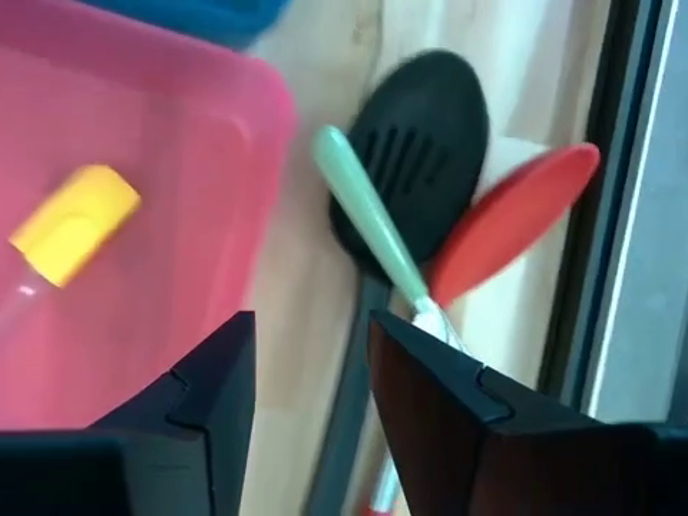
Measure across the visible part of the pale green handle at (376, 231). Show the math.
Actual size ~ 10.2 cm
Endpoints: (319, 129), (420, 311)
Size in the image = sqrt((420 - 319)**2 + (311 - 129)**2) = 208 px
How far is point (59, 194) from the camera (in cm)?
22.0
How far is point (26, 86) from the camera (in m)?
0.221
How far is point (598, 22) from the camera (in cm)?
25.8
